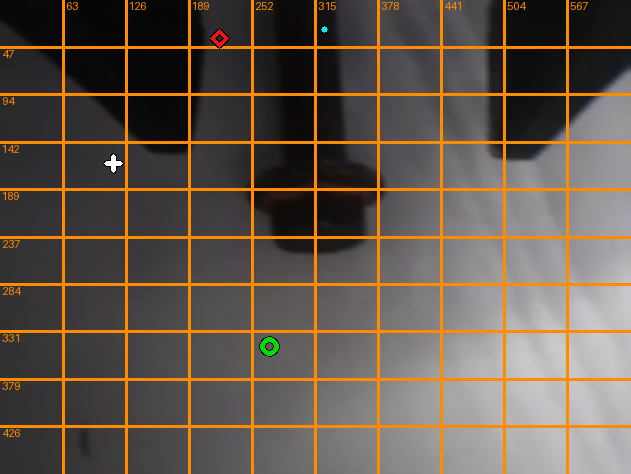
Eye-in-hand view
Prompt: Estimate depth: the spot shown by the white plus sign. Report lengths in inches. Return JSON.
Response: {"value_in": 5.4}

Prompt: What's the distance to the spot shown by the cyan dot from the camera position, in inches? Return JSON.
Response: {"value_in": 5.0}

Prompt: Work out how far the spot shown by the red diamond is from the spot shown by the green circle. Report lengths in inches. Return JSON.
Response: {"value_in": 1.9}

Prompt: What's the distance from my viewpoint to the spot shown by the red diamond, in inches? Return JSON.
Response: {"value_in": 5.4}

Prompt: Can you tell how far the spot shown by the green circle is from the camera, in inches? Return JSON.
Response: {"value_in": 5.0}

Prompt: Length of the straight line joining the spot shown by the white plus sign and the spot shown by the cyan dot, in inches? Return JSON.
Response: {"value_in": 1.5}

